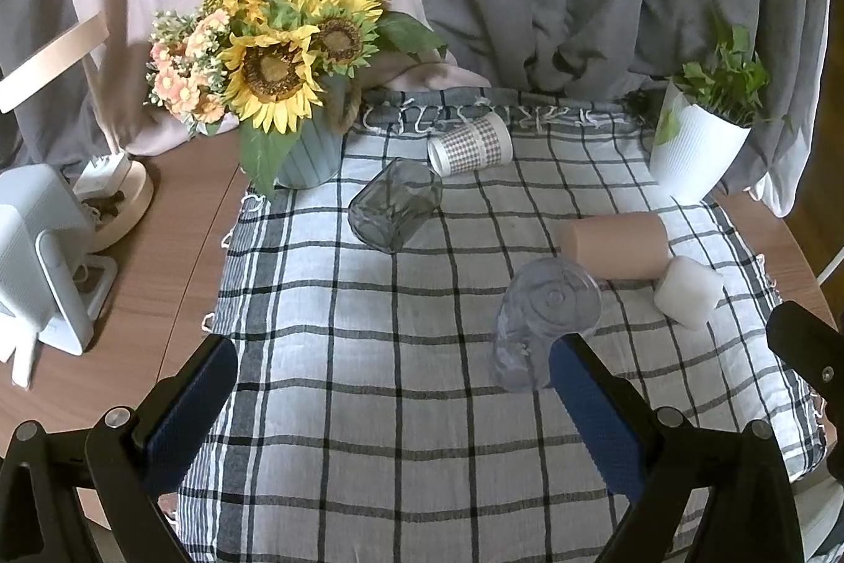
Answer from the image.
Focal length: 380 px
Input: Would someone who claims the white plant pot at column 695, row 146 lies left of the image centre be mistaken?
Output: Yes.
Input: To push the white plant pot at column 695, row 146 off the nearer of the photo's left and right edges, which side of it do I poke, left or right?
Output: Left.
